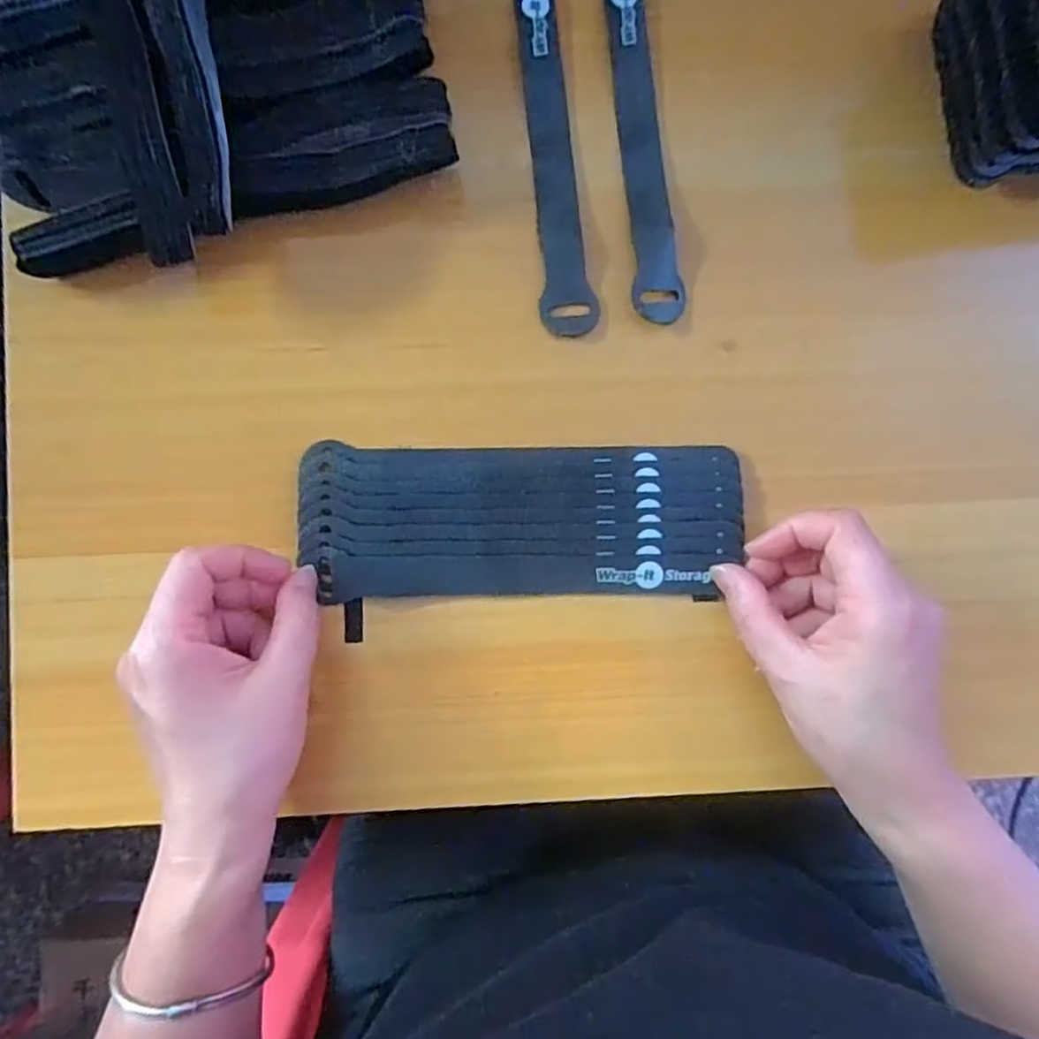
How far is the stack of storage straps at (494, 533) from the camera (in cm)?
30.6
